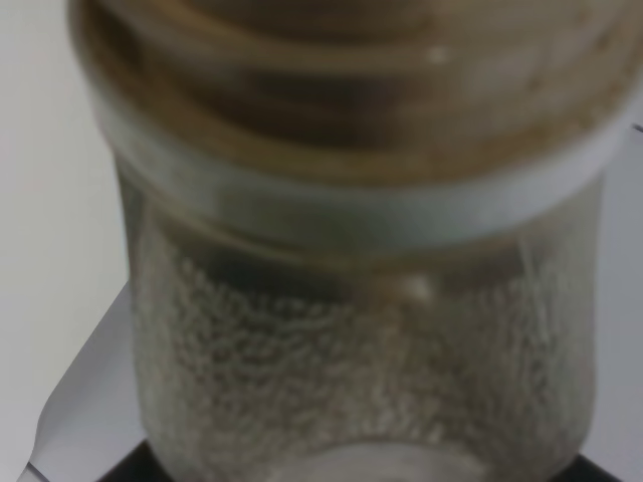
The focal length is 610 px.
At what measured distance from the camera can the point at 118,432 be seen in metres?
0.330

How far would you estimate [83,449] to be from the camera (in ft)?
1.028

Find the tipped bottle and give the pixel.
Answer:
[362,302]

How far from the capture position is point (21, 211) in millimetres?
213

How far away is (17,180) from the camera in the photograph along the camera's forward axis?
0.665 feet

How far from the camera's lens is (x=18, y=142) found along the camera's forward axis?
0.195m

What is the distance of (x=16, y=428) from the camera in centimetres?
26.4

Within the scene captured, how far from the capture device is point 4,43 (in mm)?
169

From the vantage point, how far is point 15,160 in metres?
0.198
